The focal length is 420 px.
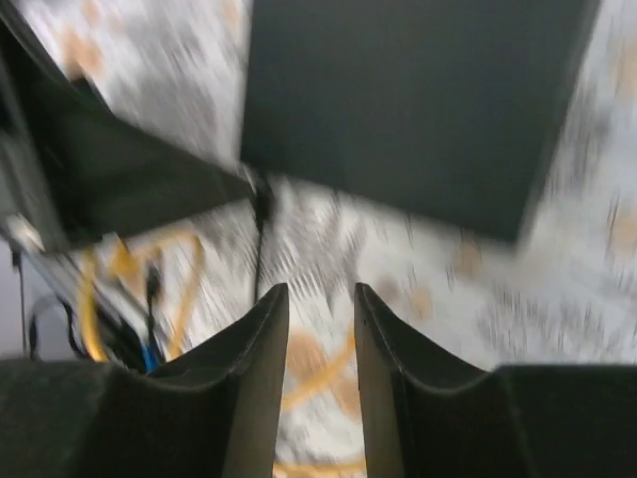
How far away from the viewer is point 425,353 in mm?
85

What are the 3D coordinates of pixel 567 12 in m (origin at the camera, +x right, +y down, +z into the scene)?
(0.089, -0.081, 0.148)

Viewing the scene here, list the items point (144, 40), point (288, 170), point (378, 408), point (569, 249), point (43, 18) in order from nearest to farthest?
point (378, 408)
point (569, 249)
point (288, 170)
point (144, 40)
point (43, 18)

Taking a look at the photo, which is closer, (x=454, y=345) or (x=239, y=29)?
(x=454, y=345)

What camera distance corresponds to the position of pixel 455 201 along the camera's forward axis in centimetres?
18.7

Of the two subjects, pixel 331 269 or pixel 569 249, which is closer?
pixel 569 249

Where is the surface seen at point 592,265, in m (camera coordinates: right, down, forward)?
(0.105, 0.010, 0.158)

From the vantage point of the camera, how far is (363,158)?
8.29 inches

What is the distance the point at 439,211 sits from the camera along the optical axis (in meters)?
0.193

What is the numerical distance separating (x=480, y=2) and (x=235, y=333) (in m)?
0.157

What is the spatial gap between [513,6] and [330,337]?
0.614 feet

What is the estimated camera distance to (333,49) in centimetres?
20.7

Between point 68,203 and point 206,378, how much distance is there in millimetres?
138

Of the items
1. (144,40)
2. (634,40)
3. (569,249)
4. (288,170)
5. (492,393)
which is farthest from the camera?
(144,40)

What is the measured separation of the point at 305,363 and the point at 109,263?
0.839 feet

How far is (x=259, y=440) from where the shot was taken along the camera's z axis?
8.3 centimetres

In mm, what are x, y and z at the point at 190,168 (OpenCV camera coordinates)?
(-57, -31, 186)

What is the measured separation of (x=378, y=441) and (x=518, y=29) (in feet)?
0.514

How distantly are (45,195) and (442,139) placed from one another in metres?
0.164

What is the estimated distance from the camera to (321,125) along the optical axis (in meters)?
0.220

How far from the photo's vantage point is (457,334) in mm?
199

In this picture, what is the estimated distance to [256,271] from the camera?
28.1 cm

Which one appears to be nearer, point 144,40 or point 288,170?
point 288,170
